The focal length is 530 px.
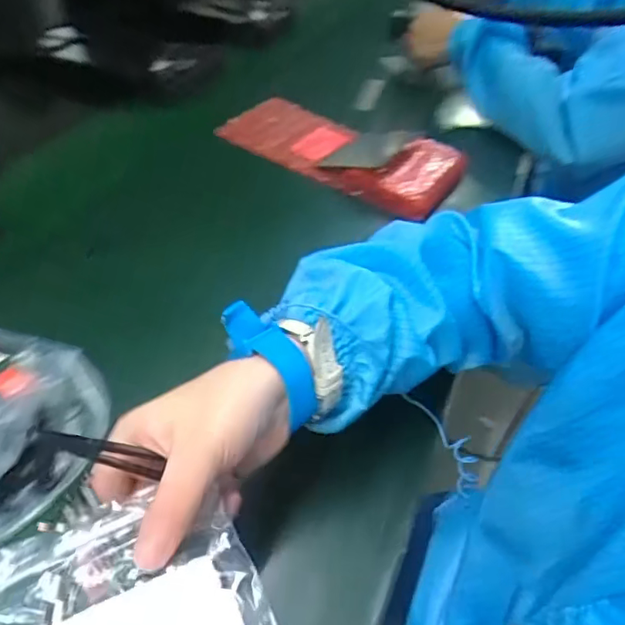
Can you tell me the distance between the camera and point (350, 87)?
3.632 feet

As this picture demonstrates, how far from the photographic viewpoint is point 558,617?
26.6cm

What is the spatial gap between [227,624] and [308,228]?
0.51 m

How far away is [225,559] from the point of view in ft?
0.72

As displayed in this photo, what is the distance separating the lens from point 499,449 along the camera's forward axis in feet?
3.92

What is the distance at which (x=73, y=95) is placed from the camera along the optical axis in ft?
2.51

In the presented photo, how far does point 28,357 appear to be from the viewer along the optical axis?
1.192 ft

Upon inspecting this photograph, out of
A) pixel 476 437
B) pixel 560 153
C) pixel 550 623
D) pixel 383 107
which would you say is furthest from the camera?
pixel 476 437

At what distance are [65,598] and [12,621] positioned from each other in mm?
20

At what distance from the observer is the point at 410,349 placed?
0.995 ft

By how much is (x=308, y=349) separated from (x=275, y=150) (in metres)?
0.40

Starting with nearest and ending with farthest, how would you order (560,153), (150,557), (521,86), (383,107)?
1. (150,557)
2. (560,153)
3. (521,86)
4. (383,107)

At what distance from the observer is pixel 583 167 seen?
639 millimetres

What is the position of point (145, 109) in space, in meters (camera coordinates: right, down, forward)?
(-0.213, -0.259, 0.674)

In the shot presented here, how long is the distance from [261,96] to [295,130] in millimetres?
556

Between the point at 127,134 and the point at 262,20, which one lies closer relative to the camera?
the point at 127,134

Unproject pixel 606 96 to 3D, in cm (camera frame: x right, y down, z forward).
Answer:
(33.0, -24.3, 59.3)

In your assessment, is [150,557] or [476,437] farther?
[476,437]

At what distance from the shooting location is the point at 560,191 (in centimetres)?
65.8

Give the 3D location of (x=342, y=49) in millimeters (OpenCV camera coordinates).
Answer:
(58, -499, 1002)

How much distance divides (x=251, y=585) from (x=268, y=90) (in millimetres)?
1099

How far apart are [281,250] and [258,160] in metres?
0.14

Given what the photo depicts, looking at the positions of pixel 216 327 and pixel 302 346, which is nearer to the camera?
pixel 302 346
